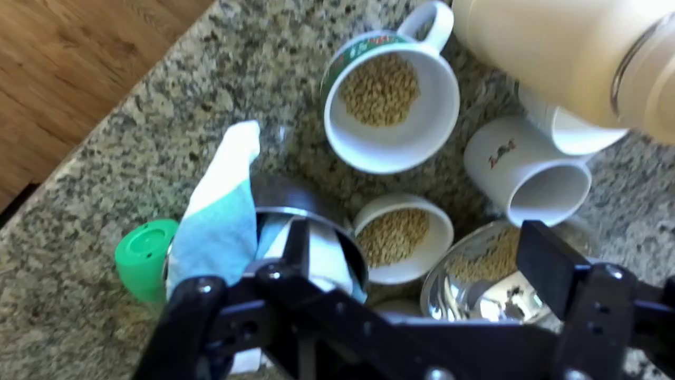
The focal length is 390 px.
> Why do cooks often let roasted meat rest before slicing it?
Resting helps the meat hold on to its juices when it is cut.
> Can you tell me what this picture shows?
It shows a robot gripper above a speckled countertop with white mugs, containers of tan grains, and a blue and white cloth tucked into a metal container.
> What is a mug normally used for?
A mug is normally used for drinking hot drinks such as coffee or tea.
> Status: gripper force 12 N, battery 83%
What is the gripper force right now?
12 N
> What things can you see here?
Mugs, grains, a cloth, metal containers, a green object and a speckled countertop
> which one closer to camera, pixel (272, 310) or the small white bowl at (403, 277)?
pixel (272, 310)
